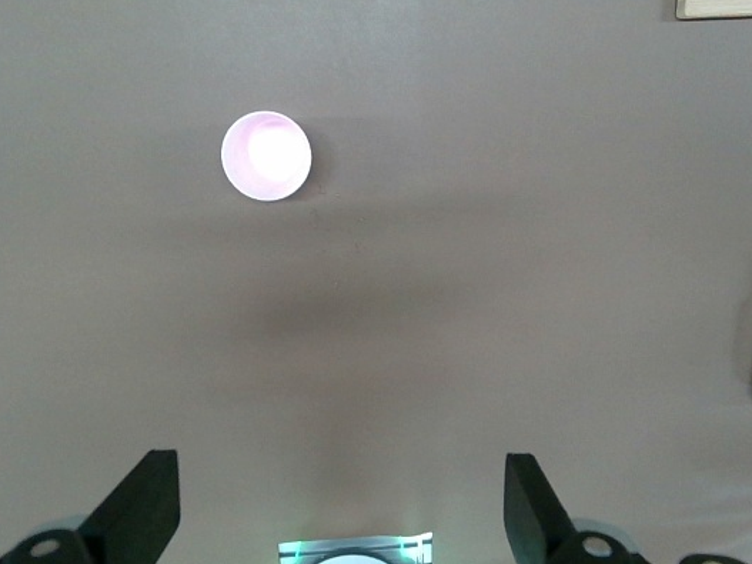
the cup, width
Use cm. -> 8 centimeters
